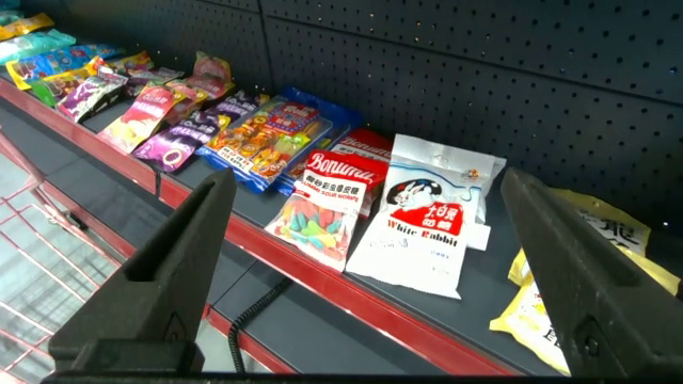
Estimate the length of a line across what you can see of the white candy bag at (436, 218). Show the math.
Real span ≈ 12.5 cm
Endpoints: (382, 200), (476, 232)
Apparent span = √((476 - 382)² + (232 - 200)²) = 99 px
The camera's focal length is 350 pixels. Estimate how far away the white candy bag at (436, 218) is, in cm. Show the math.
Distance from the camera = focal length × real span / apparent span = 350 × 12.5 / 99 = 44.2 cm
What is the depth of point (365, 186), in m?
0.482
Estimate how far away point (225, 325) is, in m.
0.836
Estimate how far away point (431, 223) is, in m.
0.444
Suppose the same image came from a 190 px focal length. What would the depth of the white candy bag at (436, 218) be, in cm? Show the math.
Distance from the camera = focal length × real span / apparent span = 190 × 12.5 / 99 = 24.0 cm
